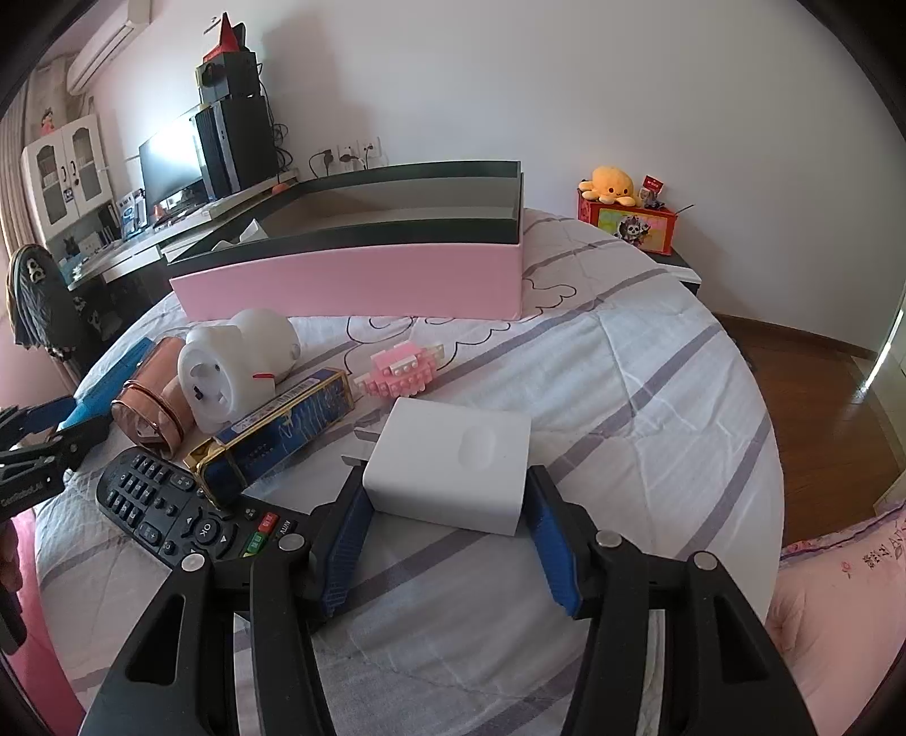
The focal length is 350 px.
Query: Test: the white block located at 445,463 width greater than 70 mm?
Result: No
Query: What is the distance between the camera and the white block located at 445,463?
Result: 105 mm
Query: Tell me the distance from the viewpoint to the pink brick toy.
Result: 145 mm
